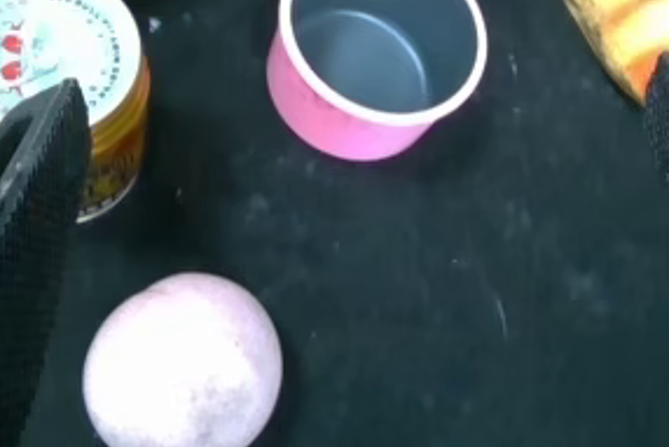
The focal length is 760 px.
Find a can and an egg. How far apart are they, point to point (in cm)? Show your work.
Can: at (43, 29), depth: about 24.2 cm
Egg: at (183, 375), depth: about 24.6 cm
Difference across the image: about 12.1 cm
Depth difference = 24.6 - 24.2 = 0.4 cm
Distance = sqrt(difference across the image^2 + depth difference^2) = sqrt(12.1^2 + 0.4^2) = 12.1 cm
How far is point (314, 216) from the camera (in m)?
0.328
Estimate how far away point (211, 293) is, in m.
0.262
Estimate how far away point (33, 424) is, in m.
0.273
